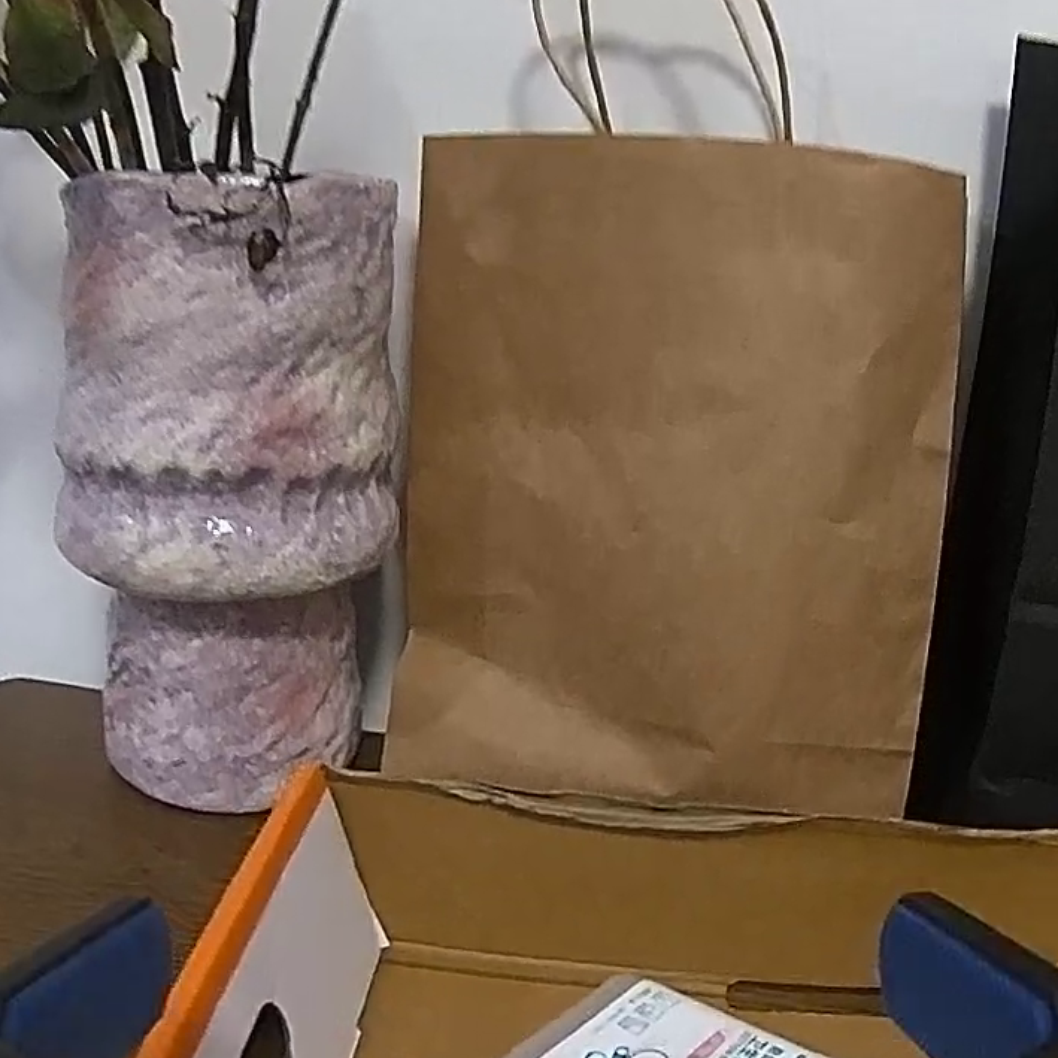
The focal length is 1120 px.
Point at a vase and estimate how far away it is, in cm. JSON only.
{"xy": [232, 411], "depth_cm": 35.5}
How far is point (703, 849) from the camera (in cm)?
32.7
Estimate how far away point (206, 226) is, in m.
0.334
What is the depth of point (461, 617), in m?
0.442
